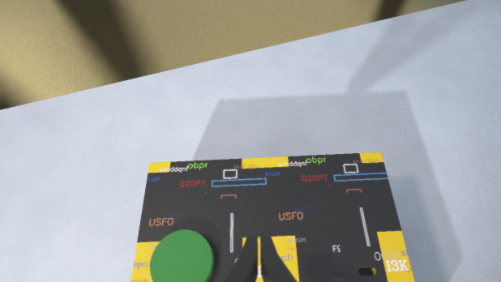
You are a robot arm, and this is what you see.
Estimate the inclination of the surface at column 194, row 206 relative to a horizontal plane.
0°
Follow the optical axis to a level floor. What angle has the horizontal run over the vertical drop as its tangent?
29°
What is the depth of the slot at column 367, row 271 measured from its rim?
0.7 cm
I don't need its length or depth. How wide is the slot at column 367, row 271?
0.4 cm
